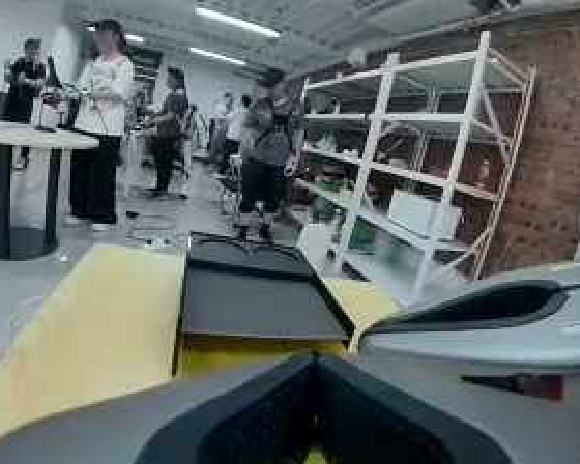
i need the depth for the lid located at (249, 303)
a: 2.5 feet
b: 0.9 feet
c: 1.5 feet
a
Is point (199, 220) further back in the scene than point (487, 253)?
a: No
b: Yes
b
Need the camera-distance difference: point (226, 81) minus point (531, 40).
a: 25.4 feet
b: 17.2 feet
a
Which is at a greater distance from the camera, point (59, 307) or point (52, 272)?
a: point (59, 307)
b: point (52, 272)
b
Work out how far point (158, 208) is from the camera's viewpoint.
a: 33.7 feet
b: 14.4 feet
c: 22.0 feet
c
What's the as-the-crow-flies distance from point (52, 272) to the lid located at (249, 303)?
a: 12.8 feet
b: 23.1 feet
a
